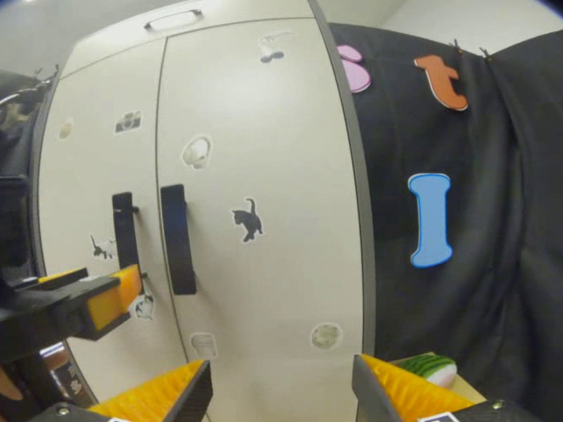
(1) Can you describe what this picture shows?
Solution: A robot's gripper with orange pads is in front of a white cabinet with black handles and stickers, beside a dark curtain with colourful letters on it.
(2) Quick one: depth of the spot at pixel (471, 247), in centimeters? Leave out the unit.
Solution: 65.0
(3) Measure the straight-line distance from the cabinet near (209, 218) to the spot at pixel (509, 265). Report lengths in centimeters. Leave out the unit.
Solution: 89.7
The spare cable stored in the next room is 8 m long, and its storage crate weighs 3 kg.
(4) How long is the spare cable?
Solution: 8 m
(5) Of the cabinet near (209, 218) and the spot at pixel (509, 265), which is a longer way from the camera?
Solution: spot at pixel (509, 265)
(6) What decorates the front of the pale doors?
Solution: Stickers, including a dark cat
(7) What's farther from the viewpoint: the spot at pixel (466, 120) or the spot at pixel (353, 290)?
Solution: spot at pixel (466, 120)
